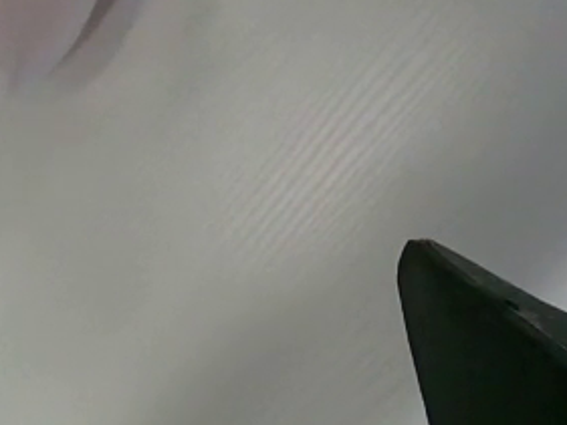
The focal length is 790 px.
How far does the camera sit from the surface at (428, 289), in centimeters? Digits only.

14.0

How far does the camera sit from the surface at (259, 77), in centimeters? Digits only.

32.7

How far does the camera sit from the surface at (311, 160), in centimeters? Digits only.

32.5

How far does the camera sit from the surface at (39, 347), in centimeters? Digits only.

37.8

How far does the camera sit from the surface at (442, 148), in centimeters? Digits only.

30.8

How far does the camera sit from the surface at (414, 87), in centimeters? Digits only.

30.8

